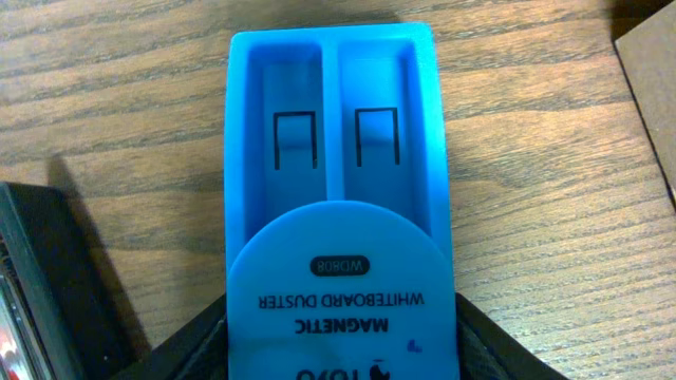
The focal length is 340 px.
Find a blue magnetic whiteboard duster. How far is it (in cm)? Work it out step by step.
Pixel: (341, 295)
Opposite edges: (226, 207), (448, 200)
Span in the image = sqrt((448 - 226)^2 + (207 - 200)^2) = 222 px
Real span: about 5.3 cm
Depth = focal length * real span / span in the image = 340 * 5.3 / 222 = 8.1 cm
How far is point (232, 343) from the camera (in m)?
0.075
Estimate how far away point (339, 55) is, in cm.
9.0
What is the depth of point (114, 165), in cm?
10.8
